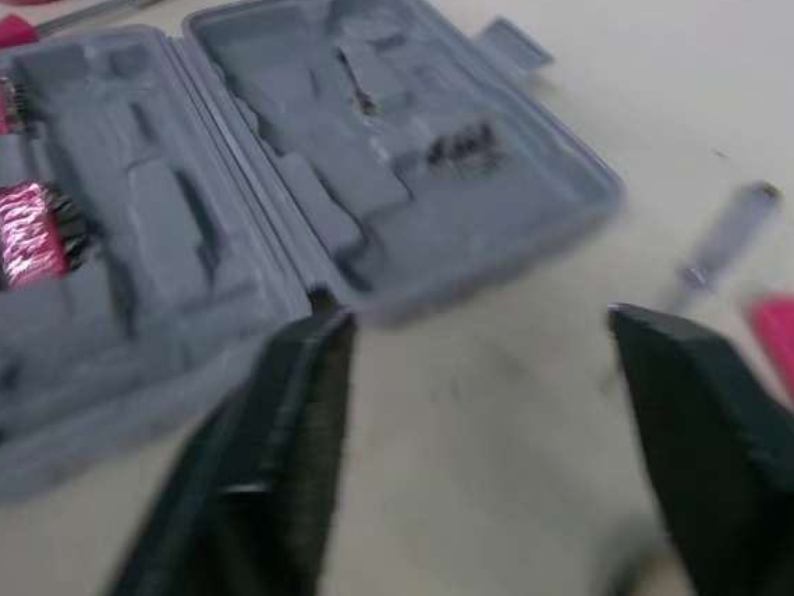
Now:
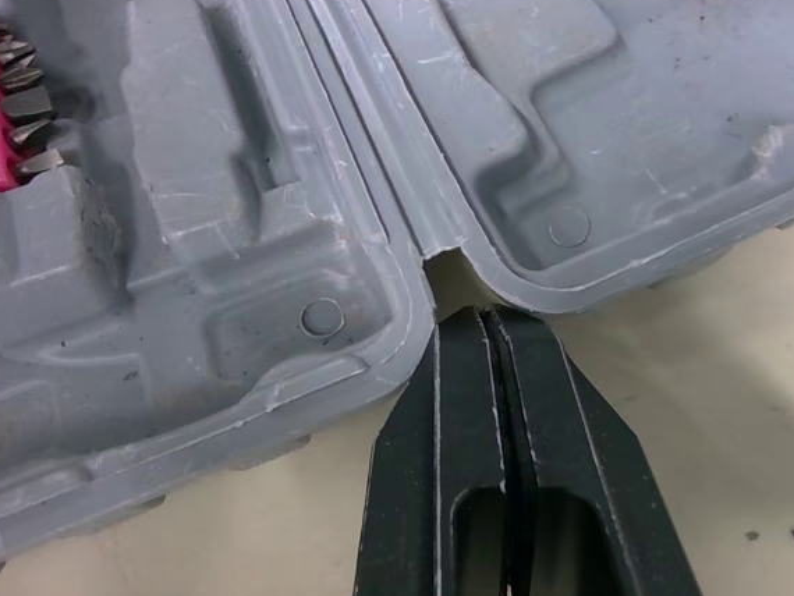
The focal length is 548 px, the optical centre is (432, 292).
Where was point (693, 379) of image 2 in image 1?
[389, 328]
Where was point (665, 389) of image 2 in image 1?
[374, 337]
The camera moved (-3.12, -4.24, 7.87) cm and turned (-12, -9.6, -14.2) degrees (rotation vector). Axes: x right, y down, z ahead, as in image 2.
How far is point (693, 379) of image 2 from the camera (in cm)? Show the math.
In image 1: (389, 328)
Lens distortion: small
With the camera's turn undone = (389, 328) rotated by (12, 9.6, 14.2) degrees = (487, 213)
Disparity in x = 487 - 693 = -206 px
Pixels from centre = 487 - 432 = 55 px
Depth = (focal length · move right - pixels from centre · move ahead) / disparity = (548 · (-3.12) - 55 · 7.87) / (-206) = (-1709.76 - 432.85) / (-206) = -2142.61 / (-206) = 10.4 cm
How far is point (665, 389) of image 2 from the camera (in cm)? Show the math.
In image 1: (374, 337)
Lens distortion: small
With the camera's turn undone = (374, 337) rotated by (12, 9.6, 14.2) degrees = (470, 218)
Disparity in x = 470 - 665 = -195 px
Pixels from centre = 470 - 432 = 38 px
Depth = (focal length · move right - pixels from centre · move ahead) / disparity = (548 · (-3.12) - 38 · 7.87) / (-195) = (-1709.76 - 299.06) / (-195) = -2008.82 / (-195) = 10.3 cm
